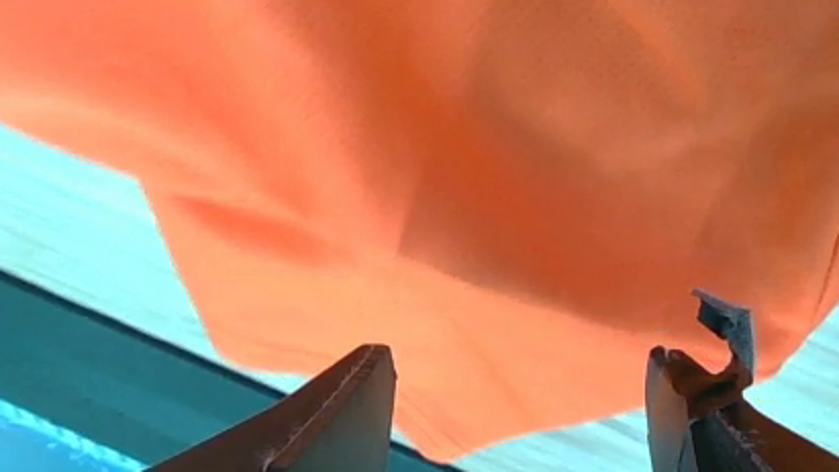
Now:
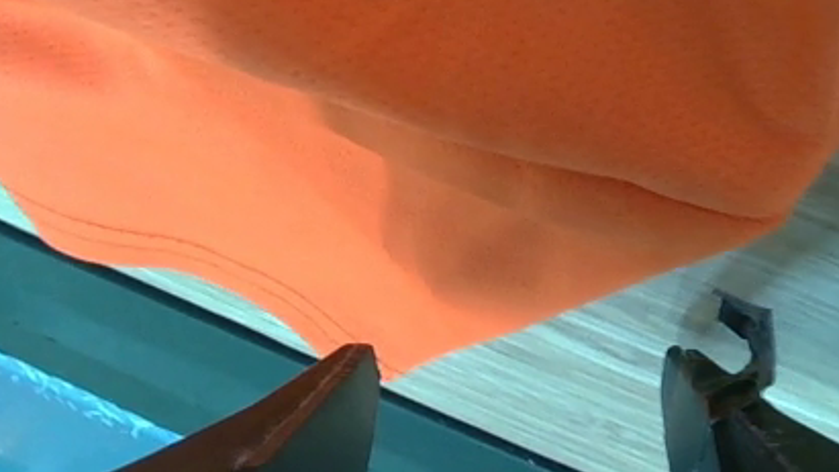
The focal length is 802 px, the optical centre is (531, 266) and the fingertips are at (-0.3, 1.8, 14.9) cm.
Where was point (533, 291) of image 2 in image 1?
[594, 396]
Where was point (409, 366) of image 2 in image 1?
[474, 446]
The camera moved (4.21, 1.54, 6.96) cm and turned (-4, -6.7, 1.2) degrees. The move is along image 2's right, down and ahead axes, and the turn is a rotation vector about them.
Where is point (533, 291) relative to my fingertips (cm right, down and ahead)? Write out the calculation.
Same point in image 1: (594, 396)
Lens distortion: small
Corrected for the turn = (594, 396) rotated by (4, 6.7, -1.2) degrees = (691, 338)
Parallax in x = 691 - 533 = 158 px
Pixels from centre = 691 - 531 = 160 px
Depth = (focal length * move right - pixels from centre * move ahead) / parallax = (802 * 4.21 - 160 * 6.96) / 158 = (3376.42 - 1113.6) / 158 = 2262.82 / 158 = 14.3 cm
Right of the camera = (x - centre x) * depth / focal length = (533 - 531) * 14.3 / 802 = 0.0 cm
Down from the camera = (y - centre y) * depth / focal length = (291 - 266) * 14.3 / 802 = 0.4 cm
From the fingertips = (right, down, depth) - fingertips = (0.0, 0.4, 14.3) - (-0.3, 1.8, 14.9) = (0.3, -1.4, -0.6) cm
Would closing now pinch that exact spot? maybe
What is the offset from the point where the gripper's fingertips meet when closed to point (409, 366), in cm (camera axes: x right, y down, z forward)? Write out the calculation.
Same point in image 1: (474, 446)
Lens distortion: small
Corrected for the turn = (474, 446) rotated by (4, 6.7, -1.2) degrees = (571, 388)
Parallax in x = 571 - 409 = 162 px
Pixels from centre = 571 - 531 = 40 px
Depth = (focal length * move right - pixels from centre * move ahead) / parallax = (802 * 4.21 - 40 * 6.96) / 162 = (3376.42 - 278.4) / 162 = 3098.02 / 162 = 19.1 cm
Right of the camera = (x - centre x) * depth / focal length = (409 - 531) * 19.1 / 802 = -2.9 cm
Down from the camera = (y - centre y) * depth / focal length = (366 - 266) * 19.1 / 802 = 2.4 cm
From the fingertips = (right, down, depth) - fingertips = (-2.9, 2.4, 19.1) - (-0.3, 1.8, 14.9) = (-2.6, 0.6, 4.2) cm
Would closing now pinch that exact spot? no
